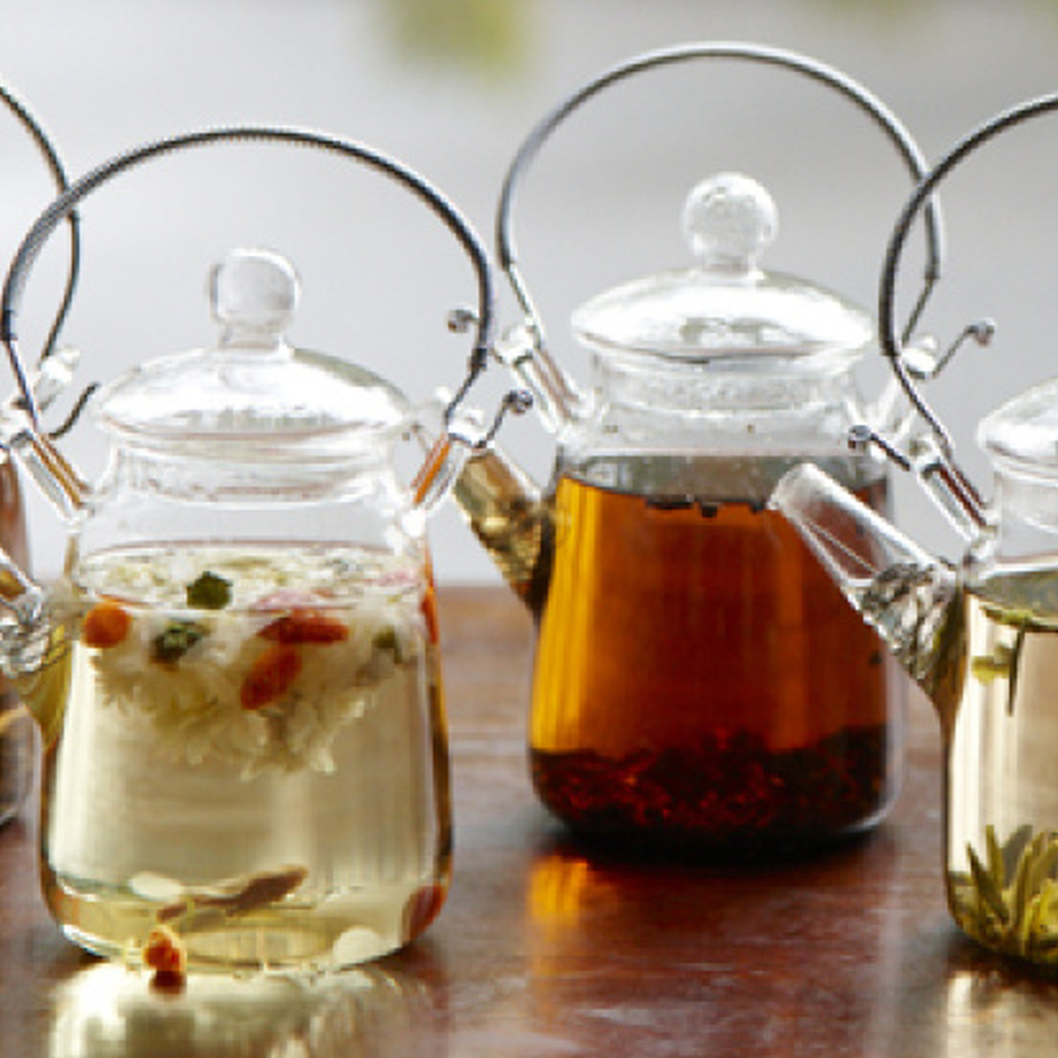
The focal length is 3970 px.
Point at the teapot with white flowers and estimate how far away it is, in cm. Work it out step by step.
Location: (231, 628)
Endpoints: (224, 129), (239, 967)
Apparent span = √((239 − 224)² + (967 − 129)²) = 838 px
True span ≈ 15.2 cm
Depth = focal length × true span / apparent span = 3970 × 15.2 / 838 = 72.0 cm
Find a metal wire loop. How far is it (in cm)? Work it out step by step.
Location: (265, 139)
Endpoints: (24, 242), (475, 236)
Apparent span = √((475 − 24)² + (242 − 236)²) = 451 px
True span ≈ 8.3 cm
Depth = focal length × true span / apparent span = 3970 × 8.3 / 451 = 73.1 cm
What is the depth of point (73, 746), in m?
0.723
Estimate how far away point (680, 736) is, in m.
0.787
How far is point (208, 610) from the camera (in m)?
0.711
